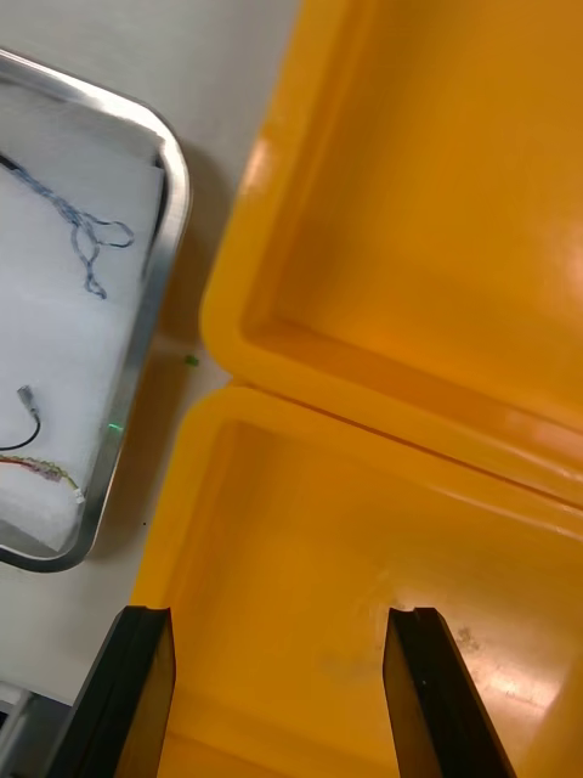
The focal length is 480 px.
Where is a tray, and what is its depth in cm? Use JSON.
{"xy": [163, 244], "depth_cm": 22.3}
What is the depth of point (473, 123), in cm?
22.3
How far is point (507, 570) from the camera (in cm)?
28.2
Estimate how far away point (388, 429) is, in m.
0.199
